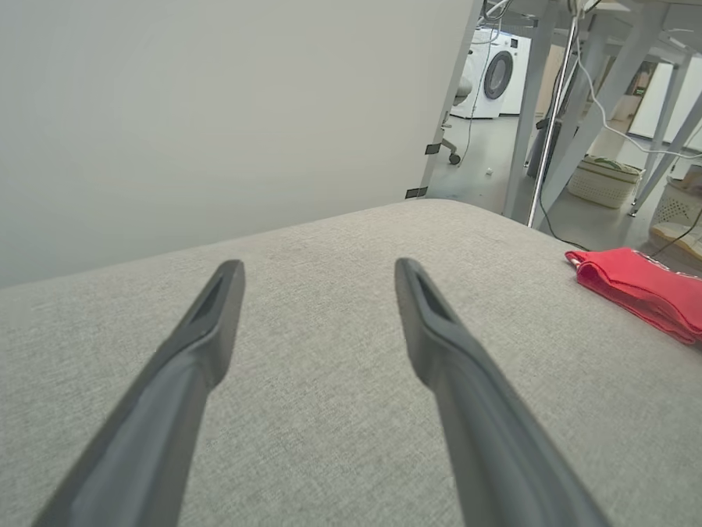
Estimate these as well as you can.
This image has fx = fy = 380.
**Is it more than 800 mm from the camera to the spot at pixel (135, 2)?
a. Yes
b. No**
b

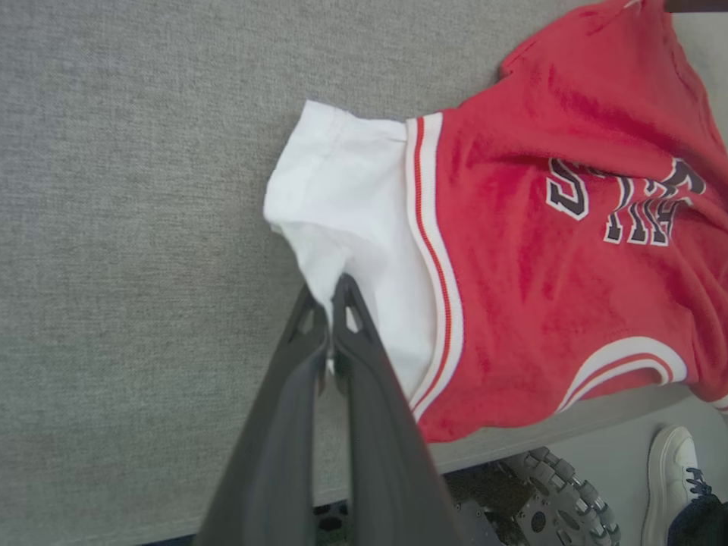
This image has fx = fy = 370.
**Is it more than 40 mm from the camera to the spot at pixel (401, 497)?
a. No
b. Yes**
b

